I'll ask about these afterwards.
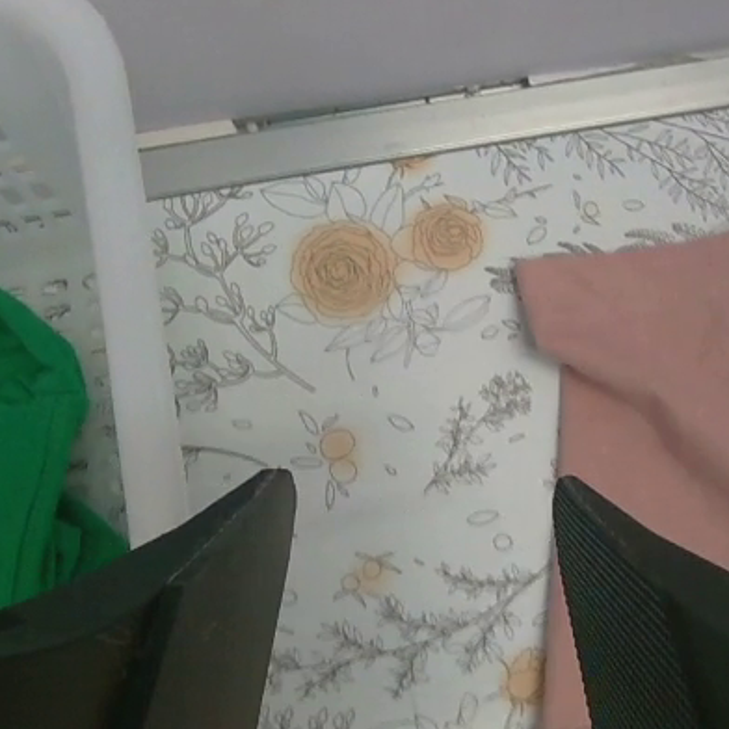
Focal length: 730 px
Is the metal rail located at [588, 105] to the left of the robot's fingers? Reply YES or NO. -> NO.
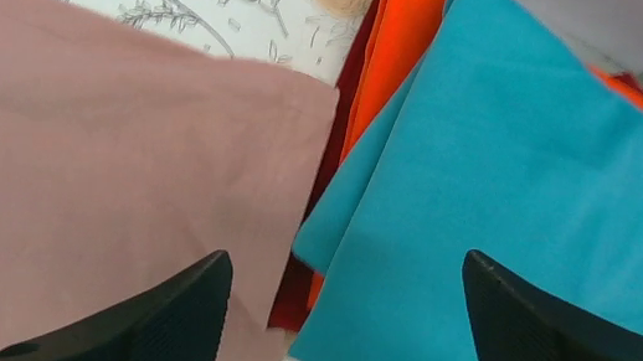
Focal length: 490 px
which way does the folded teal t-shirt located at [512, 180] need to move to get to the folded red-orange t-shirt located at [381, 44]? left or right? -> Left.
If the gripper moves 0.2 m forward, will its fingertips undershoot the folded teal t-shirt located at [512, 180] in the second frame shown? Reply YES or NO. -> NO.
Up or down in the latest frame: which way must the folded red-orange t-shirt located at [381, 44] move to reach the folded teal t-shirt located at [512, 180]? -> Down.
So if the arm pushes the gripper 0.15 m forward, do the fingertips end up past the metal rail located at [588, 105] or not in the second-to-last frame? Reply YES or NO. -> NO.
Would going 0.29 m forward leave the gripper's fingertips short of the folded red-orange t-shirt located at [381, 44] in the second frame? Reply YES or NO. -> NO.
